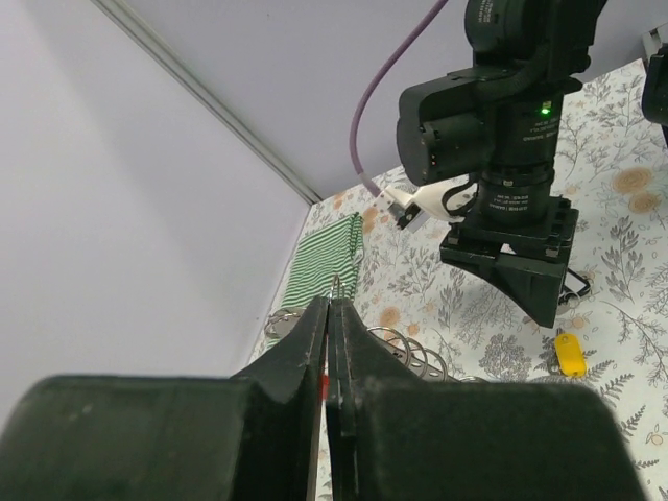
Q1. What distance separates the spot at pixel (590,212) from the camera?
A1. The spot at pixel (590,212) sits about 48.8 cm away.

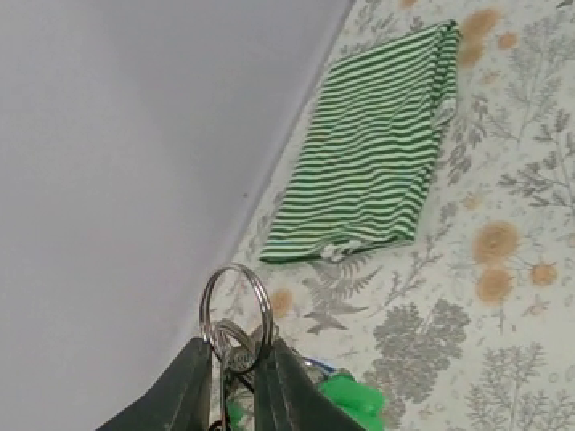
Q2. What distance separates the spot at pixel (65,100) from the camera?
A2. The spot at pixel (65,100) sits about 65.9 cm away.

